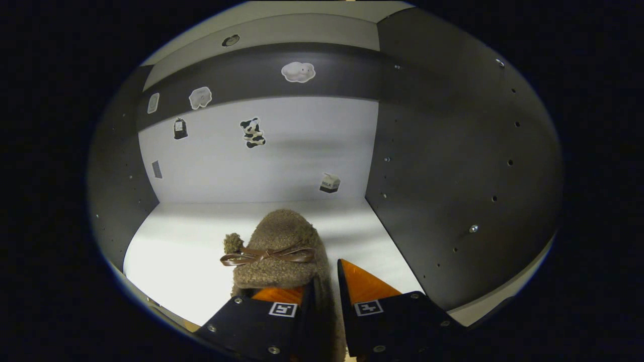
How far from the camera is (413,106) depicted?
141mm

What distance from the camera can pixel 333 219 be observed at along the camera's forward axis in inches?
10.36

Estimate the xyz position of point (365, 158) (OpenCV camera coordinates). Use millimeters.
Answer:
(75, -54, 272)

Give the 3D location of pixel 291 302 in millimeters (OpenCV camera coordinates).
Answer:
(-18, 76, 67)

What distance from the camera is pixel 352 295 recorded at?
0.075m

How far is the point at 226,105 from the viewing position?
0.181 meters

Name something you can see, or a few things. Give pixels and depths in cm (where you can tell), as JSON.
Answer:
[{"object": "smooth white shelf", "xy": [191, 251]}, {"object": "fuzzy brown shoe", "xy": [275, 251], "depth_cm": 10.8}]

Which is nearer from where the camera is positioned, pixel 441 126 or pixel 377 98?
pixel 441 126

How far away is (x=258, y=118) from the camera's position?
20.6cm

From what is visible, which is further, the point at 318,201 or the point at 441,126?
the point at 318,201

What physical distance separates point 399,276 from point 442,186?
0.133 metres

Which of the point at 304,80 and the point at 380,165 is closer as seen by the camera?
the point at 304,80

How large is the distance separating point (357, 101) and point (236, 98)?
0.186m

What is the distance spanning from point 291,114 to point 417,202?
215mm

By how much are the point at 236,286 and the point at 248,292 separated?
10 mm

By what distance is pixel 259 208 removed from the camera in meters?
0.282

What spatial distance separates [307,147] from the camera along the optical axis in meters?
0.246

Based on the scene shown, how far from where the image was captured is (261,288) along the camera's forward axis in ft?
0.253
